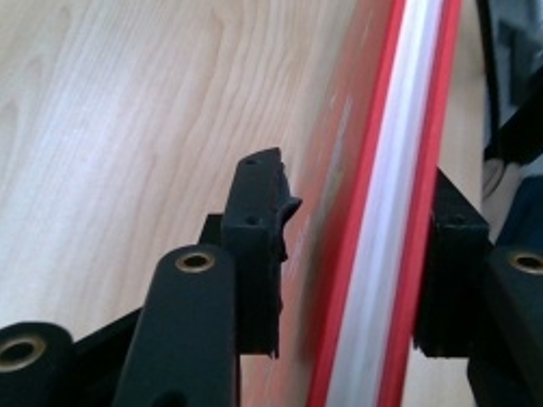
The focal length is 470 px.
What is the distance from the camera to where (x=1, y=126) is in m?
0.29

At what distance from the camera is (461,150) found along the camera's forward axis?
39.9 centimetres

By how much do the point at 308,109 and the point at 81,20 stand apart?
0.18 metres

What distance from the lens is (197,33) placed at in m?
0.36

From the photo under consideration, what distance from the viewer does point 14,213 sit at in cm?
28.0

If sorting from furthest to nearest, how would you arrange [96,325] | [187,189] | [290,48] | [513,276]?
1. [290,48]
2. [187,189]
3. [96,325]
4. [513,276]

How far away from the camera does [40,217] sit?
284 mm

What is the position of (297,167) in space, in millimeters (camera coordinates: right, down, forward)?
(19, -27, 346)

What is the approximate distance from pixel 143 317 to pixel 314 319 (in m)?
0.03

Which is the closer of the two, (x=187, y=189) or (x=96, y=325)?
(x=96, y=325)

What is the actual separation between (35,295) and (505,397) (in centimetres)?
26.1

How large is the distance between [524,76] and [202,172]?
150.4 centimetres

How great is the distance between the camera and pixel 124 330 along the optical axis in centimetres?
7.4

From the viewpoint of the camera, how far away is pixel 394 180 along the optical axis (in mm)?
77

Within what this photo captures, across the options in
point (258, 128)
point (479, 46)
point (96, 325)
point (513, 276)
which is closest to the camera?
point (513, 276)

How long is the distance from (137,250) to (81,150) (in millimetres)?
75

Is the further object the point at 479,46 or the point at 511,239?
the point at 479,46

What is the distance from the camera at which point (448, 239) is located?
7.8 centimetres

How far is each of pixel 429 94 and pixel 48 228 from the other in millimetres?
259

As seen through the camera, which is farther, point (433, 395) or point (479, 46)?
point (479, 46)

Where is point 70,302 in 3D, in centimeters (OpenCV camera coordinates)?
(-11.5, 5.6, 27.4)

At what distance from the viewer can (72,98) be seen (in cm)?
31.3

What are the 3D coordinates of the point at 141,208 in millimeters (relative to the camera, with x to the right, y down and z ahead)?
(-82, 3, 303)
